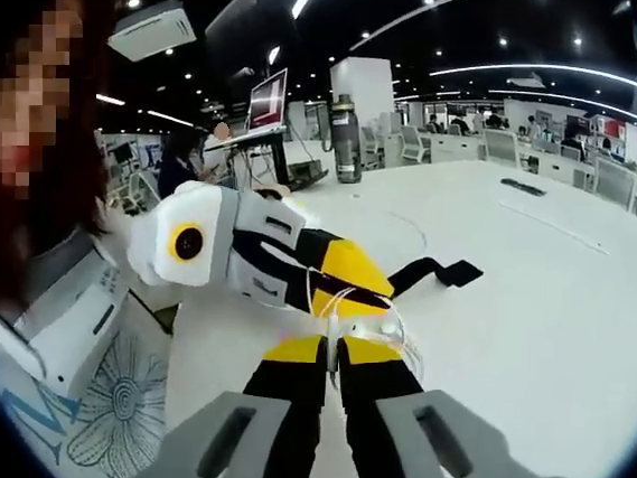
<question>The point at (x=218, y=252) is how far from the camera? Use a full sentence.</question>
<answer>From where the picture was taken, the point at (x=218, y=252) is about 6.2 inches away.</answer>
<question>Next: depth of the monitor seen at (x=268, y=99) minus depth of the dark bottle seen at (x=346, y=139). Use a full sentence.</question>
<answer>Along the optical axis, the monitor seen at (x=268, y=99) is offset behind the dark bottle seen at (x=346, y=139) by 11.1 inches.</answer>
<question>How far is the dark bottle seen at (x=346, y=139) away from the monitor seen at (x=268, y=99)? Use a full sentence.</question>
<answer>The segment joining the dark bottle seen at (x=346, y=139) and the monitor seen at (x=268, y=99) has a length of 20.5 inches.</answer>
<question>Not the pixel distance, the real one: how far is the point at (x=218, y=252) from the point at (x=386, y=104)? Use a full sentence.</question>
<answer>distance from the point at (x=218, y=252) to the point at (x=386, y=104) is roughly 199.1 inches</answer>
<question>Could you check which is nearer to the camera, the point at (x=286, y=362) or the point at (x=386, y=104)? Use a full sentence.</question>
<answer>The nearer to the camera, of the point at (x=286, y=362) and the point at (x=386, y=104), is the point at (x=286, y=362).</answer>
